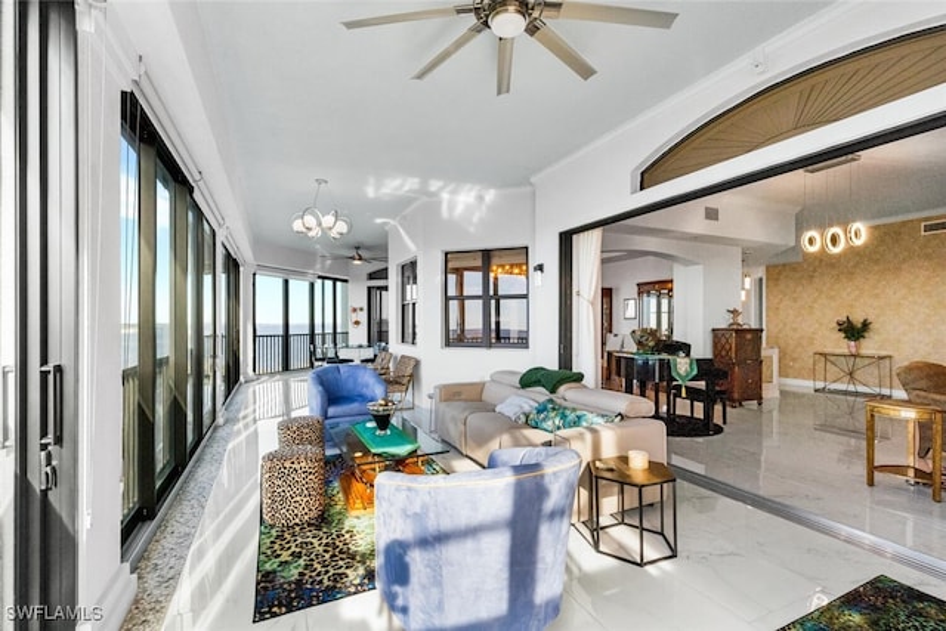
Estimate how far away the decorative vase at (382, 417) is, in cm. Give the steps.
Edge pixels: (382, 399), (382, 434)
True span ≈ 29.5 cm
Span in pixels = 434 − 399 = 35 px
Focal length ≈ 420 px
Distance from the camera = focal length × true span ÷ span in pixels = 420 × 29.5 ÷ 35 = 354.0 cm
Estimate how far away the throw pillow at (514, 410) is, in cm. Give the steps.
Edge pixels: (496, 405), (526, 421)
True span ≈ 32.1 cm
Span in pixels = √((526 − 496)² + (421 − 405)²) = 34 px
Distance from the camera = focal length × true span ÷ span in pixels = 420 × 32.1 ÷ 34 = 396.5 cm
